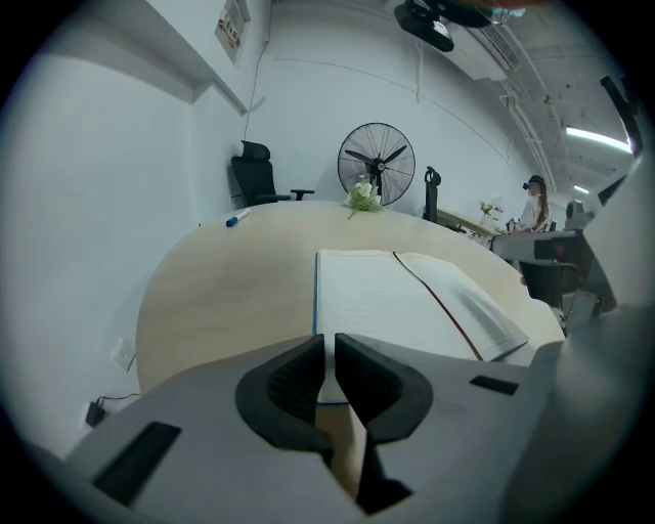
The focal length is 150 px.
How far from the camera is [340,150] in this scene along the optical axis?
1199 mm

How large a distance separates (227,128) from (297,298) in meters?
1.438

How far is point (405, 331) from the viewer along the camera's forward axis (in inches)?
5.22

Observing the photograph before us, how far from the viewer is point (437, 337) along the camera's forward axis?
12.5cm

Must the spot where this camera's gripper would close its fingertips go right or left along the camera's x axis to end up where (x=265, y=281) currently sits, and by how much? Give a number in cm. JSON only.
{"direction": "left", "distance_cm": 8.5}

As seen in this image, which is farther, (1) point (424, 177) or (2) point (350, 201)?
(1) point (424, 177)

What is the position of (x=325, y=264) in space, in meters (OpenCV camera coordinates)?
(-0.002, 0.010, 0.231)

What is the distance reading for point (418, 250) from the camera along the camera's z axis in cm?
32.9

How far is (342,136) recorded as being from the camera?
1.384 m

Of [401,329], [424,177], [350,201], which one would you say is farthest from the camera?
[424,177]

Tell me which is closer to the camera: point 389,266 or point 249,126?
point 389,266

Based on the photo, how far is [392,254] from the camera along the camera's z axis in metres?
0.288

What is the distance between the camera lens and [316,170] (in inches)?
59.88

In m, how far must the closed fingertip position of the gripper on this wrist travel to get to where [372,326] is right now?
0.045

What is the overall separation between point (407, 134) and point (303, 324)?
2283 mm

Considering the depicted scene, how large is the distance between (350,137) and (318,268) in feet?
4.686

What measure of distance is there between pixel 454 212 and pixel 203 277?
115.65 inches

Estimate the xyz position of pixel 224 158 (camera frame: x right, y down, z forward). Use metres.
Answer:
(-0.784, -0.766, 0.925)

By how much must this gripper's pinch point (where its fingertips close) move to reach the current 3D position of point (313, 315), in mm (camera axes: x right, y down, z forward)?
(-21, 3, 35)

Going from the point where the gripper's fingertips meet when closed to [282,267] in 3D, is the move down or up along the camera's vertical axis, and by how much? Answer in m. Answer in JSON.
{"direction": "up", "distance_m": 0.040}

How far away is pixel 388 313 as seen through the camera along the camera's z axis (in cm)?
15.2

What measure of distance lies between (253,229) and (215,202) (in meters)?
0.930

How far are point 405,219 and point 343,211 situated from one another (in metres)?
0.305

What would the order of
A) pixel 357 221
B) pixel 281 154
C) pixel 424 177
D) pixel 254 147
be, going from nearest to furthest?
pixel 357 221, pixel 254 147, pixel 281 154, pixel 424 177

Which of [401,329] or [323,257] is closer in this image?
[401,329]

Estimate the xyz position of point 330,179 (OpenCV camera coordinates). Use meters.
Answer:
(0.028, -0.870, 1.593)

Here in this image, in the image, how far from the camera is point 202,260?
20.5 cm
